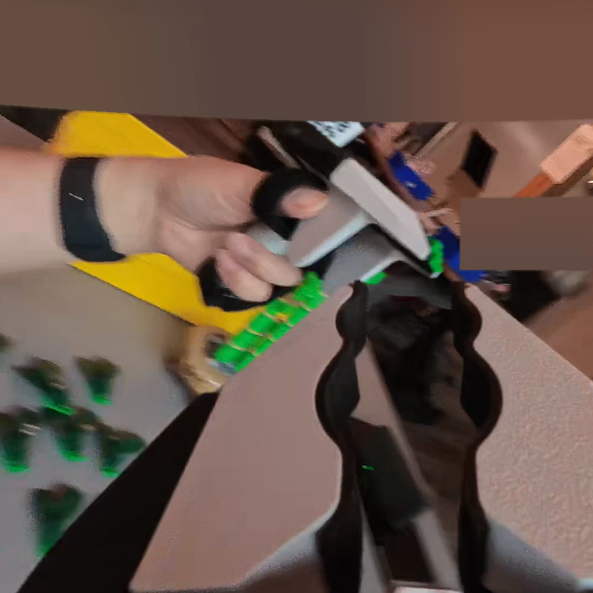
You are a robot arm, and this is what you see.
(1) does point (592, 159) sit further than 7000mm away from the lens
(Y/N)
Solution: N
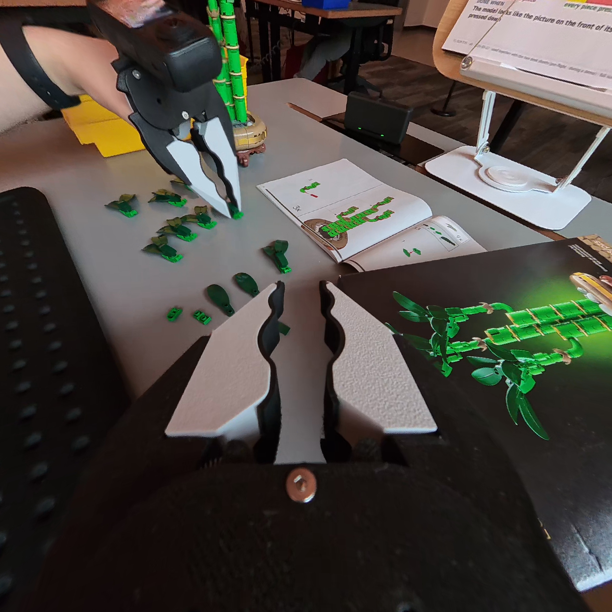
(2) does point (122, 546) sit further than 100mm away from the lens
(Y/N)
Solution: N
